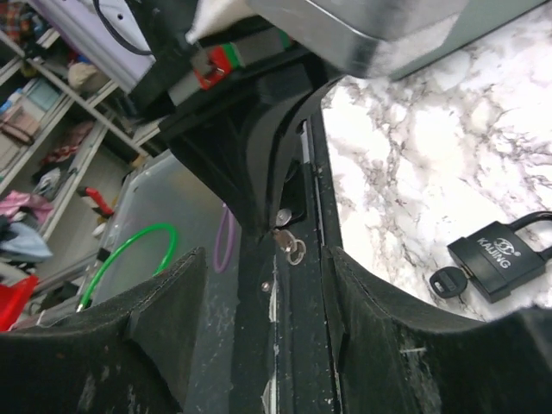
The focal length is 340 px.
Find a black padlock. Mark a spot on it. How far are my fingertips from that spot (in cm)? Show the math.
Where the fingertips would meet: at (265, 253), depth ~ 14.9 cm
Black padlock: at (498, 262), depth ~ 26.4 cm
Ahead = object depth - fingertip depth = 26.4 - 14.9 = 11.5 cm
Right of the fingertips ~ 17.9 cm
Down from the fingertips ~ 2.2 cm
Distance = sqrt(ahead**2 + right**2 + down**2) = sqrt(11.5**2 + 17.9**2 + 2.2**2) = 21.4 cm
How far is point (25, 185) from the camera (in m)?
2.161
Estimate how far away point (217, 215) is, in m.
0.582
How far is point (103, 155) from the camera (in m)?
2.744
